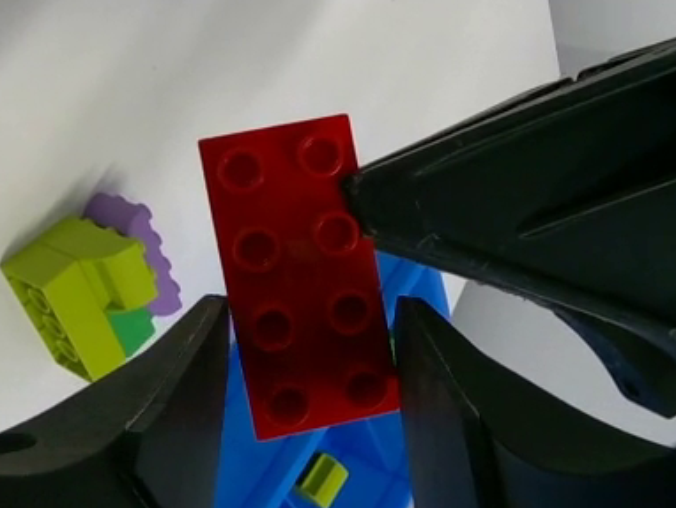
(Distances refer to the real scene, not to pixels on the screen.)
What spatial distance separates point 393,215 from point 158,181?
0.771 ft

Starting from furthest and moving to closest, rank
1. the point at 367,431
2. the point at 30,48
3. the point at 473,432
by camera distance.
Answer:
the point at 367,431 → the point at 30,48 → the point at 473,432

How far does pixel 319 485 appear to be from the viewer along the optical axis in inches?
19.61

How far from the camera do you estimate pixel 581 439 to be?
74mm

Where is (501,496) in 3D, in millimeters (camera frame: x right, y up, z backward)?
(15, -22, -64)

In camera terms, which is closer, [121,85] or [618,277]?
[618,277]

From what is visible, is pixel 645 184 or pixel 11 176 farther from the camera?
pixel 11 176

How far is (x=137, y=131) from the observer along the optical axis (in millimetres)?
330

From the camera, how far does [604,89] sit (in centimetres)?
13.9

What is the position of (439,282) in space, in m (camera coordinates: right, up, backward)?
(0.070, -0.019, -0.484)

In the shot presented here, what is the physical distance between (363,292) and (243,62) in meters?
0.268

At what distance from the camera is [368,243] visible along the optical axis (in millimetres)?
143

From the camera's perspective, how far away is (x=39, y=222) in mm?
300

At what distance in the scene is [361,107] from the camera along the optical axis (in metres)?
0.490

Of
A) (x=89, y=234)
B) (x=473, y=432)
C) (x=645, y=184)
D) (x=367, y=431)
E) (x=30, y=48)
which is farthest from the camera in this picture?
(x=367, y=431)

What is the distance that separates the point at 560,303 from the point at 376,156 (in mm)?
386

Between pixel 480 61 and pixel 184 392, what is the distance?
0.598 metres

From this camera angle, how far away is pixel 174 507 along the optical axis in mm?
90

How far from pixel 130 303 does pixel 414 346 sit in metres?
0.208

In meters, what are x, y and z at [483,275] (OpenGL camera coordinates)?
(0.031, -0.004, -0.148)

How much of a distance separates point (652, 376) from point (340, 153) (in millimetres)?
102

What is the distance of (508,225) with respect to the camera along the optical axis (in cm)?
14.4

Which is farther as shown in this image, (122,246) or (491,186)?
(122,246)
